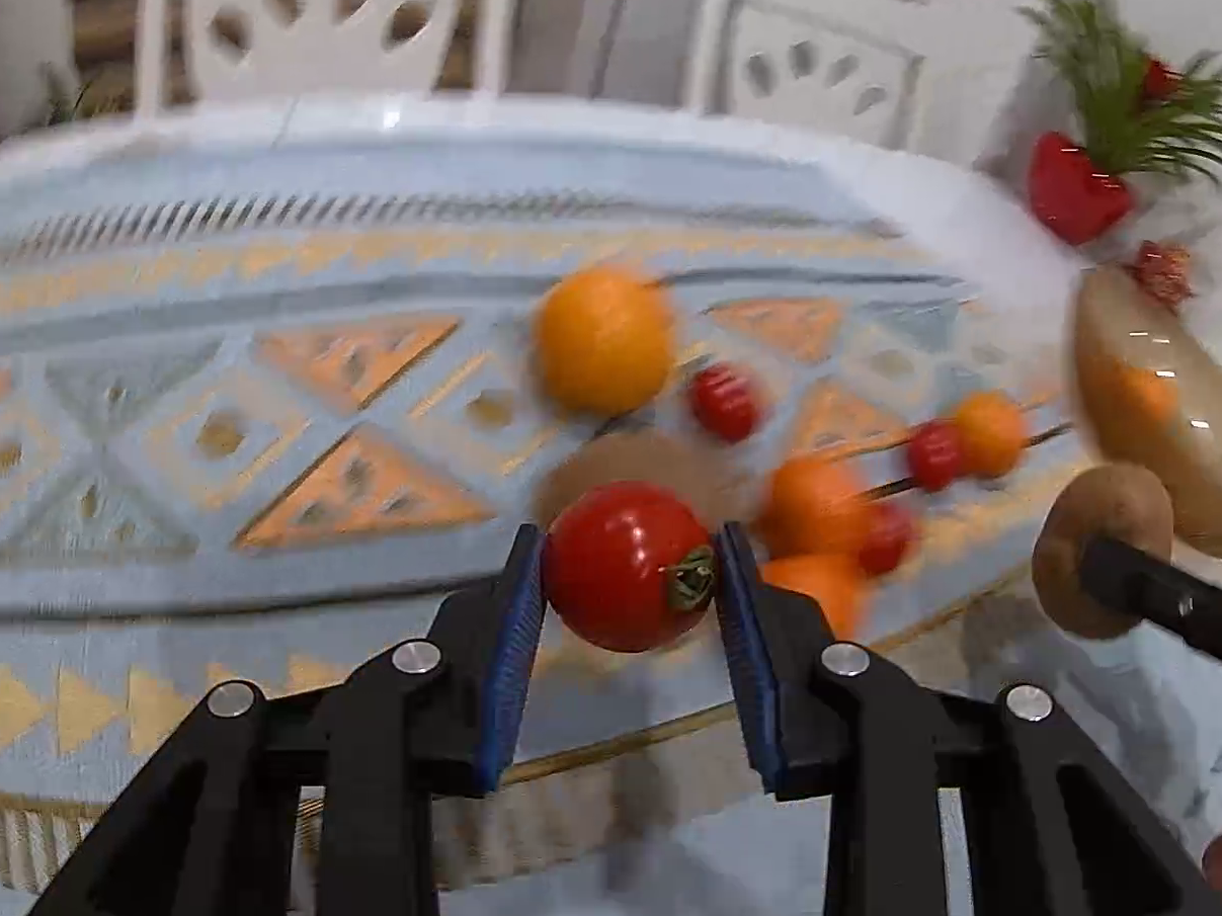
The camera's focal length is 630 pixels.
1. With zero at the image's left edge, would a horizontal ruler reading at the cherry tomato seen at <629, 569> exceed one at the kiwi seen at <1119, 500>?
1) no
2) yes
1) no
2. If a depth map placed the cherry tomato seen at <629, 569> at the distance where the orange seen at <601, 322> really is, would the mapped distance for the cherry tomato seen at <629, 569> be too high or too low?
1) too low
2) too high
2) too high
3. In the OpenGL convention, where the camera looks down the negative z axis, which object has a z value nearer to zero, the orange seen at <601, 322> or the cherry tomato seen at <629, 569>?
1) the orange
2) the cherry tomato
2) the cherry tomato
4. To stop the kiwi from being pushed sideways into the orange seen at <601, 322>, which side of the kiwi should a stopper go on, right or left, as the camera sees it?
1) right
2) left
2) left
